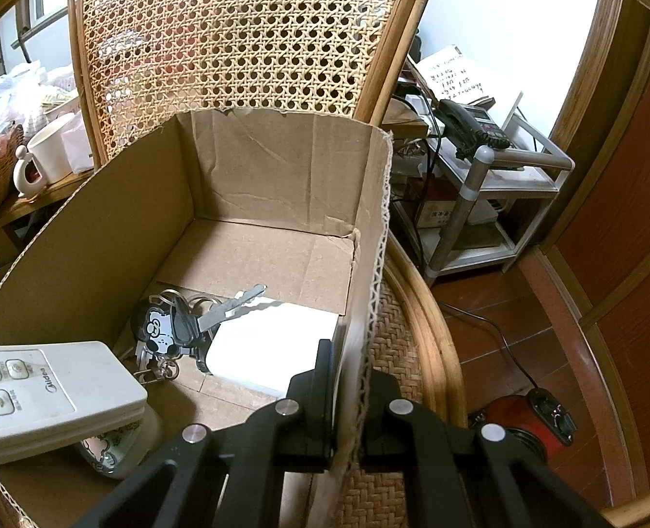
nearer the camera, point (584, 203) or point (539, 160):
point (539, 160)
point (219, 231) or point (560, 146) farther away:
point (560, 146)
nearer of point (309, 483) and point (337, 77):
point (309, 483)
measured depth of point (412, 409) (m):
0.073
